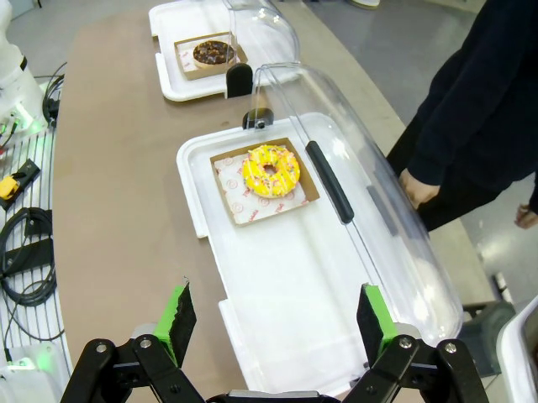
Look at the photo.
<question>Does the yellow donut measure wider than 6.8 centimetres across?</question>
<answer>yes</answer>
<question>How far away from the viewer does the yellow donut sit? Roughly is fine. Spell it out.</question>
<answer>forty-eight centimetres</answer>
